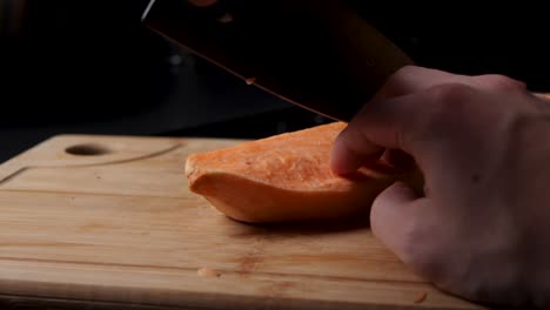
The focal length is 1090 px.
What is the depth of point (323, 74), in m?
0.485
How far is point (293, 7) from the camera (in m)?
0.466
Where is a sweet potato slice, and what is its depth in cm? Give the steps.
Location: (287, 179)
Edge pixels: (186, 174), (418, 181)
Size in the image = √((418 - 186)² + (181 - 174)²) = 232 px
Actual size ≈ 10.5 cm
Depth = focal length × actual size / size in the image = 1090 × 10.5 / 232 = 49.3 cm
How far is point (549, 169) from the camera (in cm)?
42.4
